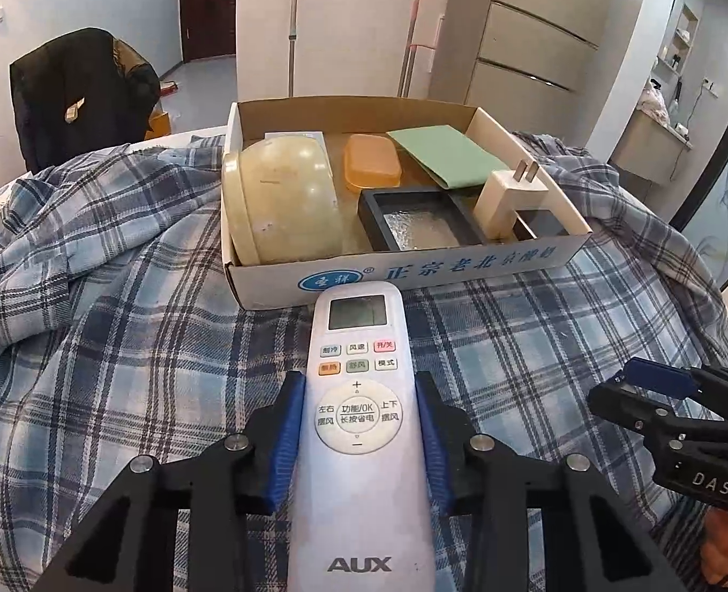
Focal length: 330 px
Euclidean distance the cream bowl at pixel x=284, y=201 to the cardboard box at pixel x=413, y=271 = 7.5 centimeters
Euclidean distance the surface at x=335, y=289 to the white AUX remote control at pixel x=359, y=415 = 6.8 centimeters
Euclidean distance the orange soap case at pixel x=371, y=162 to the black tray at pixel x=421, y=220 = 5.8 centimeters
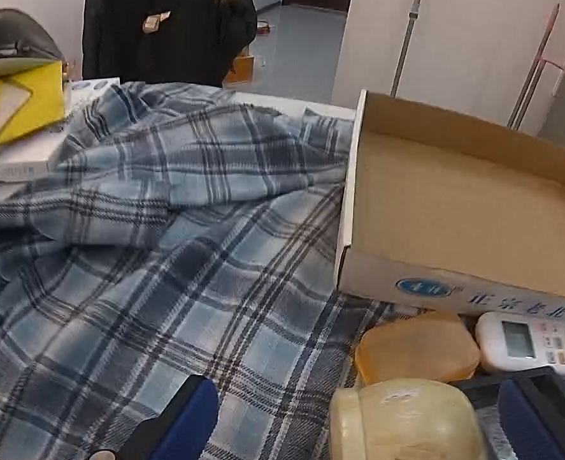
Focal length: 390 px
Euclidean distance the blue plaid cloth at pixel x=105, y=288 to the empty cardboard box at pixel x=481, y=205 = 27.7 centimeters
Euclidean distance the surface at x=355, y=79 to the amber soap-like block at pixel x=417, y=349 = 164.6 centimeters
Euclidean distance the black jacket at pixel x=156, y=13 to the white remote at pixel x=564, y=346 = 142.9 centimeters
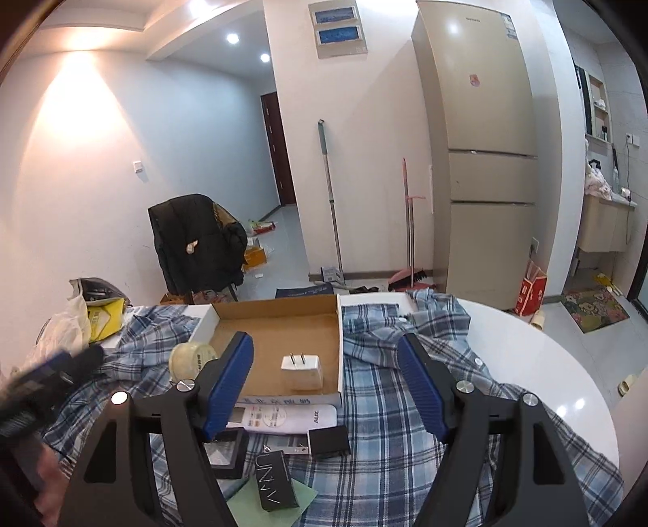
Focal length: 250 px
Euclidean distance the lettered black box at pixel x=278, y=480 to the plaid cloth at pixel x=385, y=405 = 15.3 centimeters
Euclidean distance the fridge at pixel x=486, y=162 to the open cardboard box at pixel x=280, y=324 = 112.8 centimeters
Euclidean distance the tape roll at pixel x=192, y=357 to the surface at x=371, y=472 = 25.5 centimeters
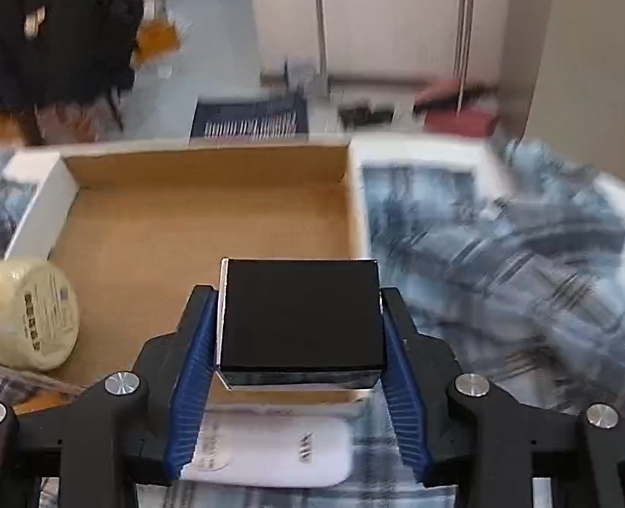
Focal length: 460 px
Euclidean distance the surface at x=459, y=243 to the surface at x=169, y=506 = 23.5 centimeters
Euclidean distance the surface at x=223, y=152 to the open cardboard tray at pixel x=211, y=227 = 5.5 centimeters
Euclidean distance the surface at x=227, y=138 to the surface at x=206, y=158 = 130.3 centimeters
